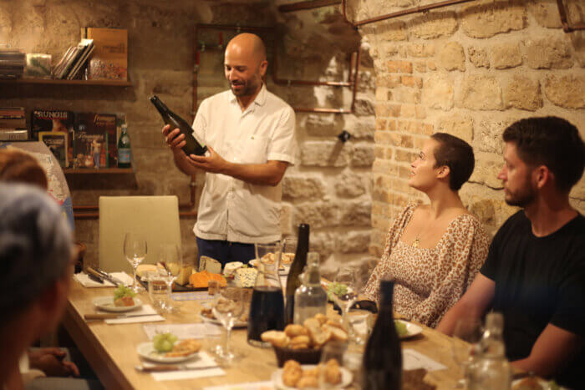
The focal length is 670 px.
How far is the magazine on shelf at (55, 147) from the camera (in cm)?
397.9
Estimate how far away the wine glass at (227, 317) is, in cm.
165.8
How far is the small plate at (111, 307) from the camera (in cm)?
202.7
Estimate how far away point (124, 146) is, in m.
4.13
